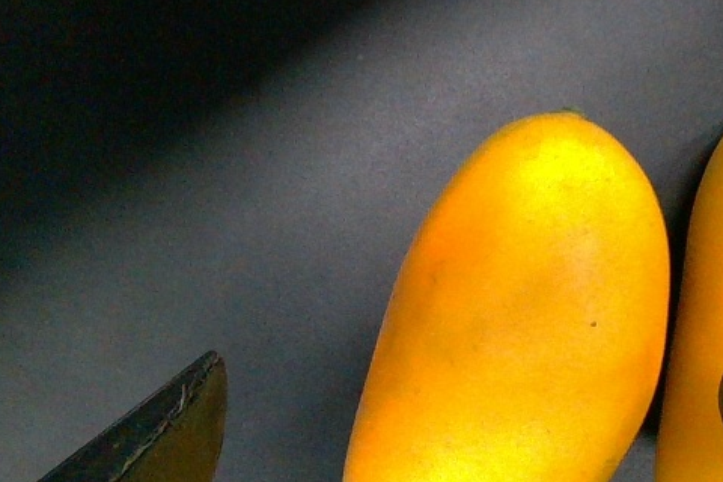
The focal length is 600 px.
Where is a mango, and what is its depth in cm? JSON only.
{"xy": [515, 365], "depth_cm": 10.1}
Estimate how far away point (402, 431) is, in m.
0.109
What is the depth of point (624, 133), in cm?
15.3
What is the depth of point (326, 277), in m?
0.164
